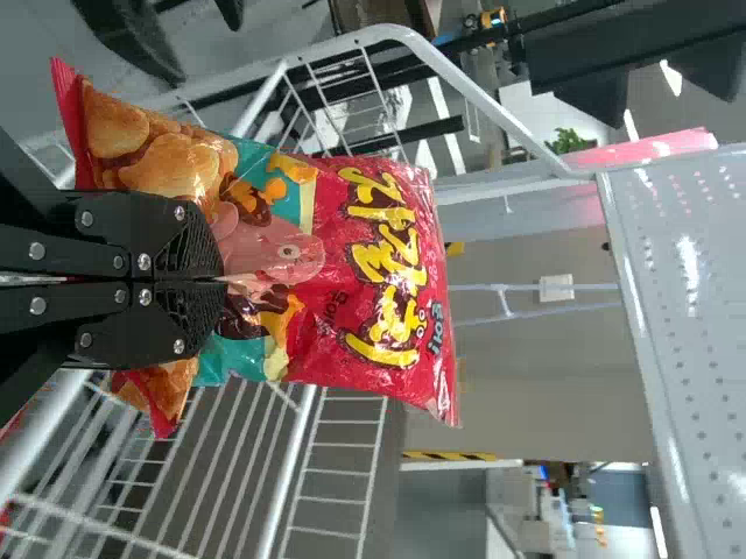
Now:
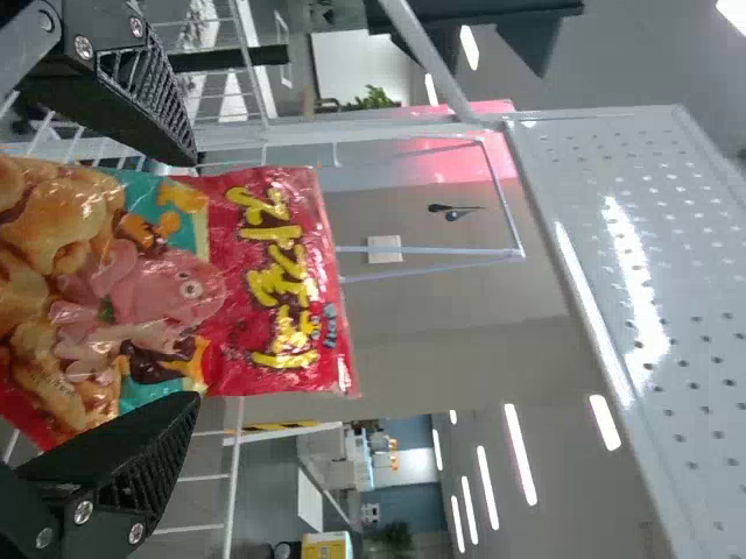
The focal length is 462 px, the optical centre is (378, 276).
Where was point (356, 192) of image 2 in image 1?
[529, 236]
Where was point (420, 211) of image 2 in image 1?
[593, 250]
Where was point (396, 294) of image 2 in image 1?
[568, 331]
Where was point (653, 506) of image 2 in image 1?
[654, 439]
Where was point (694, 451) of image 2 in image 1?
[699, 408]
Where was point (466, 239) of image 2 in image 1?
hidden
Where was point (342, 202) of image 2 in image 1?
[515, 246]
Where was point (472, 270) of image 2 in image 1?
hidden
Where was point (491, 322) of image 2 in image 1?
hidden
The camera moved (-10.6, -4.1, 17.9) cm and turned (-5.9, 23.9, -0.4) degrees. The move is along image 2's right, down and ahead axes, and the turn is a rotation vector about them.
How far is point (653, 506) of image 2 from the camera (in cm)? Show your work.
Match in image 1: (654, 439)
Lens distortion: small
With the camera's turn undone = (654, 439) rotated by (5.9, -23.9, 0.4) degrees = (430, 370)
Disparity in x = 430 - 653 = -223 px
Pixels from centre = 430 - 378 = 52 px
Depth = (focal length * move right - pixels from centre * move ahead) / disparity = (462 * (-10.6) - 52 * 17.9) / (-223) = (-4897.2 - 930.8) / (-223) = -5828 / (-223) = 26.1 cm
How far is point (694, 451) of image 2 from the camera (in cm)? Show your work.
Match in image 1: (699, 408)
Lens distortion: small
With the camera's turn undone = (699, 408) rotated by (5.9, -23.9, 0.4) degrees = (463, 342)
Disparity in x = 463 - 694 = -231 px
Pixels from centre = 463 - 378 = 85 px
Depth = (focal length * move right - pixels from centre * move ahead) / disparity = (462 * (-10.6) - 85 * 17.9) / (-231) = (-4897.2 - 1521.5) / (-231) = -6418.7 / (-231) = 27.8 cm
